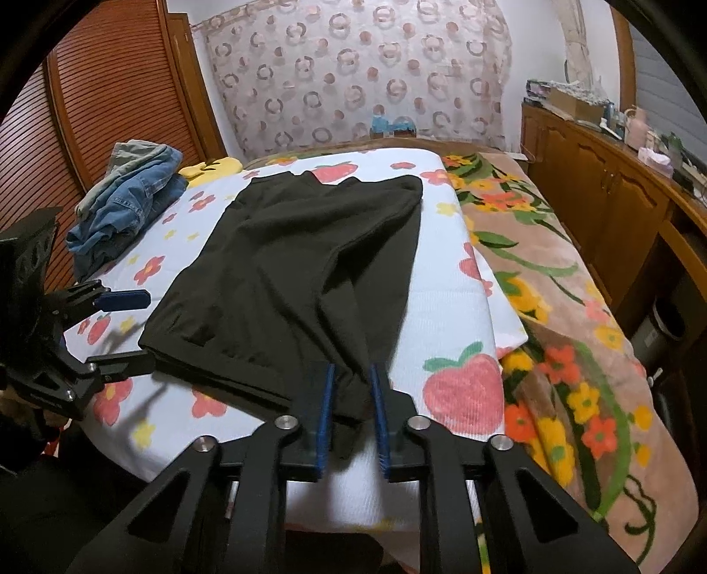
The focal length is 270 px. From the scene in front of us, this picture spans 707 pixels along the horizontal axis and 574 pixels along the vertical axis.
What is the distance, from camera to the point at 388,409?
8.5cm

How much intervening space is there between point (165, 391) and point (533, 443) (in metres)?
0.426

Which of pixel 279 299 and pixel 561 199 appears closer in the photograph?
pixel 279 299

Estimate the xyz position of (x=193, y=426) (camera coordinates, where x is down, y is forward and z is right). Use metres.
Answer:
(0.075, 0.137, -0.095)

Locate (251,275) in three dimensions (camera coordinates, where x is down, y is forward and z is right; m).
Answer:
(-0.021, 0.194, -0.073)

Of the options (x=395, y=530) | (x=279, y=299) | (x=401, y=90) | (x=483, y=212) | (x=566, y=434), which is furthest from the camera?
(x=401, y=90)

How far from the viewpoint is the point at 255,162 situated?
4.363 feet

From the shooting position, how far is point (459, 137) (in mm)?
1600

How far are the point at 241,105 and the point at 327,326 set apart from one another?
92.83 inches

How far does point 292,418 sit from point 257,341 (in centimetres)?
9.2

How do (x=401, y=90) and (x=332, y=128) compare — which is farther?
(x=332, y=128)

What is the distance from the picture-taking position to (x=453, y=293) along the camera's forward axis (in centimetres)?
17.3

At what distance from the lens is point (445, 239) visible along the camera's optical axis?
0.212 m

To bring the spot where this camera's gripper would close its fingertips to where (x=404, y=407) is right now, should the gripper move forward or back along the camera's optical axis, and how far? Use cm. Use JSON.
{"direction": "back", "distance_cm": 4.3}

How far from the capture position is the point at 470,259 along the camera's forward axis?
192 millimetres

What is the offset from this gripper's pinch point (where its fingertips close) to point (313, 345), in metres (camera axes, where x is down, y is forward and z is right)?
(-0.013, 0.023, -0.021)

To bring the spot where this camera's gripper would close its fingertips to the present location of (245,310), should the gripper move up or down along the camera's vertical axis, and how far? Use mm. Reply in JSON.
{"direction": "up", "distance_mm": 32}

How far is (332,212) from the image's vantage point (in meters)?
0.226

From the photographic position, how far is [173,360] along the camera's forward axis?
0.151 metres

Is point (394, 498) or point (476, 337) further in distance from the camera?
point (476, 337)

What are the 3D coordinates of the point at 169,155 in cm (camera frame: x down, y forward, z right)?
(-29.6, 40.4, -36.0)

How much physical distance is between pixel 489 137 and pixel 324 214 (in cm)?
199.5

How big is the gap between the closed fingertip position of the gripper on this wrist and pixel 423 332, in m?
0.054

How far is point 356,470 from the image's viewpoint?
11.3 centimetres

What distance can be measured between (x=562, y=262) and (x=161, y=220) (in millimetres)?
853

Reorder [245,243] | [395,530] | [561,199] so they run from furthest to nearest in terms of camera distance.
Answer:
1. [561,199]
2. [245,243]
3. [395,530]

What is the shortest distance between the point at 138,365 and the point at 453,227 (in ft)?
0.874
